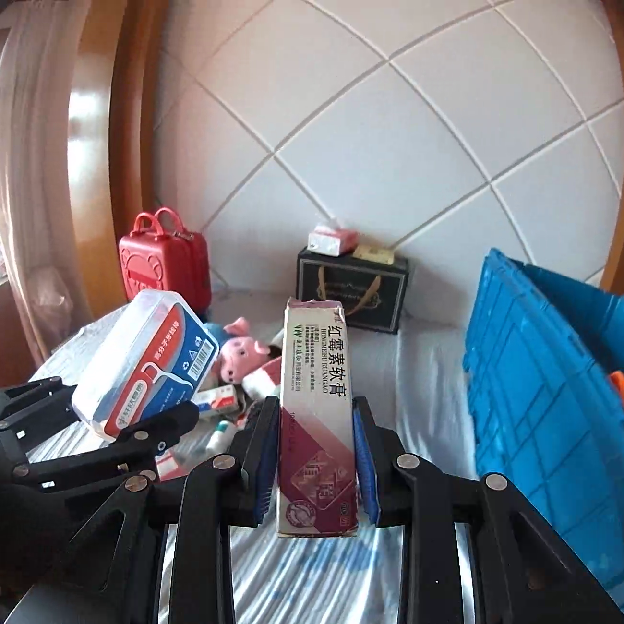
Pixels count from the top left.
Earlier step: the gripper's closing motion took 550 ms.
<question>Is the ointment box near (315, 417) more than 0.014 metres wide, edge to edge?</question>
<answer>Yes.</answer>
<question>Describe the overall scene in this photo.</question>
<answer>A black gripper holds a long box with Chinese writing above a shiny, silvery surface. Behind it are a pile of small items and a few containers, in front of a pale wall with a diamond pattern. Curved wooden trim and a sheer curtain are visible on the left.</answer>
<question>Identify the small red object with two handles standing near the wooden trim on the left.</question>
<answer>It is a small red case shaped like a little suitcase.</answer>
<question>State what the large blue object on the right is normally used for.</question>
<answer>It is a crate, normally used for storing and carrying things.</answer>
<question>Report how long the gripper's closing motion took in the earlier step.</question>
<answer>The gripper's closing motion took 550 ms.</answer>
